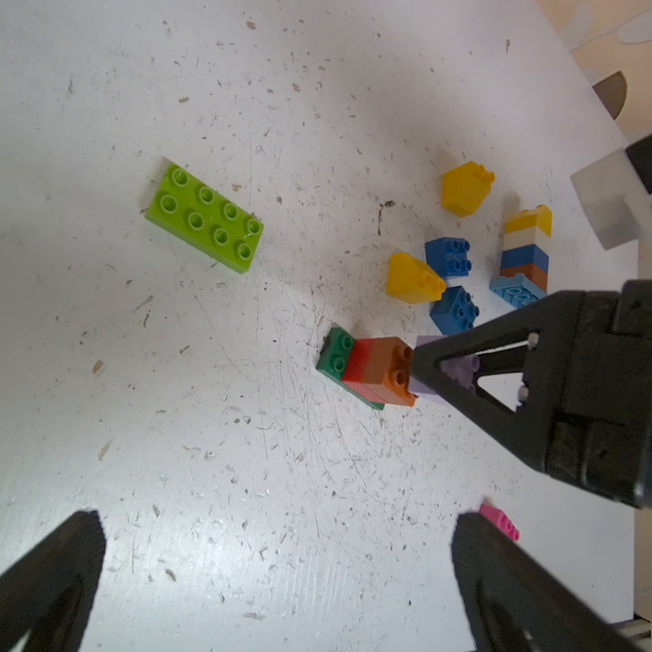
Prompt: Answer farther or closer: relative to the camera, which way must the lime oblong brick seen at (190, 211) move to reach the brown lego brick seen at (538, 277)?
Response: farther

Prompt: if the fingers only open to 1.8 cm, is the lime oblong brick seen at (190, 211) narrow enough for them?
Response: no

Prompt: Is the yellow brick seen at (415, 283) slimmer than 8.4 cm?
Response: yes

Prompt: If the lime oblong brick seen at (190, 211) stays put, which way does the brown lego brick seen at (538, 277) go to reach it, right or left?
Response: left

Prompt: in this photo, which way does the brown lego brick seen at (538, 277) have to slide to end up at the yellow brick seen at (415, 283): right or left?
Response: left

